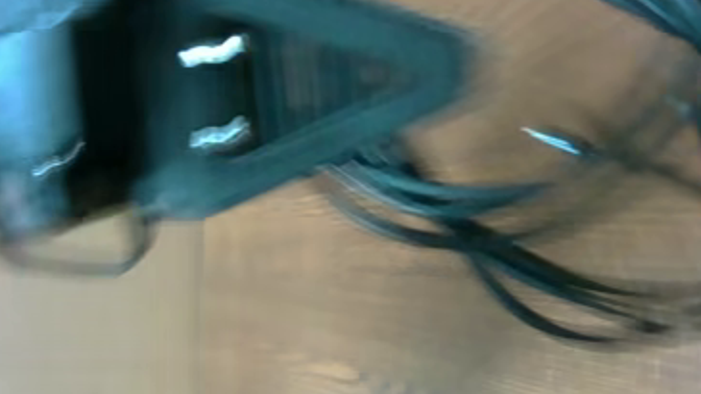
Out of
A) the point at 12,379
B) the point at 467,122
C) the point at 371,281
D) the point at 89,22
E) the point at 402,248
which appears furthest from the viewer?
the point at 12,379

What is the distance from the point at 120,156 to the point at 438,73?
8.4cm

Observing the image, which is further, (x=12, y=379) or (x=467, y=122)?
(x=12, y=379)

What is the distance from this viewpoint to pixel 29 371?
31.44 inches

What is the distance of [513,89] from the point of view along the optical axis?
0.407m

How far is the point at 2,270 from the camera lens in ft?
2.610

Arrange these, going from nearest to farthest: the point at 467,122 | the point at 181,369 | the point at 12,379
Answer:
the point at 467,122, the point at 12,379, the point at 181,369

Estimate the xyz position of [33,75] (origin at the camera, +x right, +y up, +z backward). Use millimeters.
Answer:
(-70, 27, -145)

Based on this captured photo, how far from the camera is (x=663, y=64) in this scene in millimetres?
315

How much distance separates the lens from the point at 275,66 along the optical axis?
0.516 ft

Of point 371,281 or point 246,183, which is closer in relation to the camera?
point 246,183

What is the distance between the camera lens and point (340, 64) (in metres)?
0.154

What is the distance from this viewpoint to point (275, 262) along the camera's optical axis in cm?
69.9

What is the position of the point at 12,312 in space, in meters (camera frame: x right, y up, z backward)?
(-0.424, -0.146, -0.795)

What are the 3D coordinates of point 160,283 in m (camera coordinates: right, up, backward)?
(-0.272, -0.125, -0.904)

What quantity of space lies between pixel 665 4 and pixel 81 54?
0.941 feet

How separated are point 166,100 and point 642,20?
273mm

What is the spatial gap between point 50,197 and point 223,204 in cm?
3.9

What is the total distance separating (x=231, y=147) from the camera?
0.526 ft

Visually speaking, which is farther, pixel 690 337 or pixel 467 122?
pixel 467 122

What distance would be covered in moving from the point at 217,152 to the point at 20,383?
78.0 cm

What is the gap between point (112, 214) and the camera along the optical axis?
0.163m

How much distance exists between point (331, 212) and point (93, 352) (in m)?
0.451
